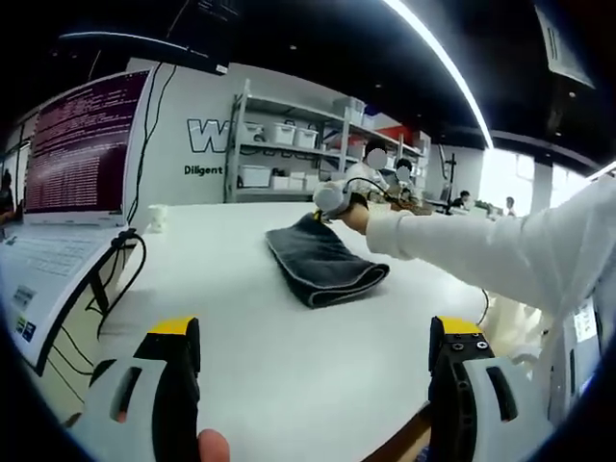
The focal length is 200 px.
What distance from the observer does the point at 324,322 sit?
0.926 feet

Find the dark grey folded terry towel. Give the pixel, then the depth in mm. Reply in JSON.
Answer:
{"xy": [324, 263], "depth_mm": 399}

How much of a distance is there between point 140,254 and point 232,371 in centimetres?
41.2

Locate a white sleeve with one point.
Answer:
[491, 260]

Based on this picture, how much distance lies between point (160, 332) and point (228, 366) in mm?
147

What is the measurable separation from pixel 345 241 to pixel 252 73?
9.766 ft

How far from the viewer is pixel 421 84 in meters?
2.513

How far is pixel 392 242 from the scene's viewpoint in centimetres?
39.7

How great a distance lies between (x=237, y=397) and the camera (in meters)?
0.143

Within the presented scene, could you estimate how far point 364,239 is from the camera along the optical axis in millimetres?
712

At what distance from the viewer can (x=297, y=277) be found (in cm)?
34.1

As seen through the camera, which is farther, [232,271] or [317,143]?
[317,143]

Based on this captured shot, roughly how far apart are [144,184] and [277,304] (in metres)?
2.684

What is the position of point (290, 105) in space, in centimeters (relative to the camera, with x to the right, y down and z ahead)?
(-26.9, -153.6, 216.0)

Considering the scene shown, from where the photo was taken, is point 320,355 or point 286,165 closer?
point 320,355

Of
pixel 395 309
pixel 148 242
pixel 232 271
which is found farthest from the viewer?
pixel 148 242

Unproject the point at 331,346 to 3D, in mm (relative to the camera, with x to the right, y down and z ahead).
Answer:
(26, 152, 237)

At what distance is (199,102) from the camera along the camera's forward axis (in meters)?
2.001

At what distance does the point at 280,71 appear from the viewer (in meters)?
2.456
